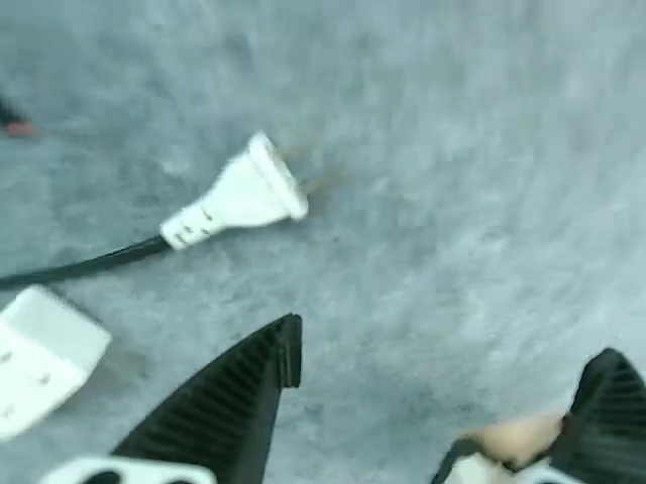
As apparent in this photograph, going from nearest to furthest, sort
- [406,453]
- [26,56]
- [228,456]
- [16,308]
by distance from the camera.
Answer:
[228,456] < [26,56] < [16,308] < [406,453]

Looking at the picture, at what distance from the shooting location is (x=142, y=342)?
0.155 metres

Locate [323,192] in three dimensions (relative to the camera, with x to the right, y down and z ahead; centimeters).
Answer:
(-0.3, -1.5, 13.2)

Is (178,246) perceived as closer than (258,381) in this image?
No

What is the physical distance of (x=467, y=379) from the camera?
175 millimetres

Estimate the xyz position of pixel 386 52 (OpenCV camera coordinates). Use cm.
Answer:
(1.3, -4.7, 11.3)

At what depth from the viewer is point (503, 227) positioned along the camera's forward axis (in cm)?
14.2

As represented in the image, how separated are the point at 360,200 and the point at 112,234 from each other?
0.242 ft

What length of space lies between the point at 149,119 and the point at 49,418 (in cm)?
12.6

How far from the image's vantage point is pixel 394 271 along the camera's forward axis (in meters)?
0.148

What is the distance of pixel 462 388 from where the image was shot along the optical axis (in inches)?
7.00

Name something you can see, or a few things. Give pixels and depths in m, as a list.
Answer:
- white outlet socket (40, 358): 0.135 m
- loose white two-prong plug (242, 197): 0.127 m

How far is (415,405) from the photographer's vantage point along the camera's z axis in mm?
183

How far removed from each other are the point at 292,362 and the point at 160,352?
0.211 ft

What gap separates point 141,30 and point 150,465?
9.4cm

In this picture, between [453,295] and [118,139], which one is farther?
[453,295]

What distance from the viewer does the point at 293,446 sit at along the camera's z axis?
0.622 ft

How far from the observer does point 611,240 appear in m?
0.149
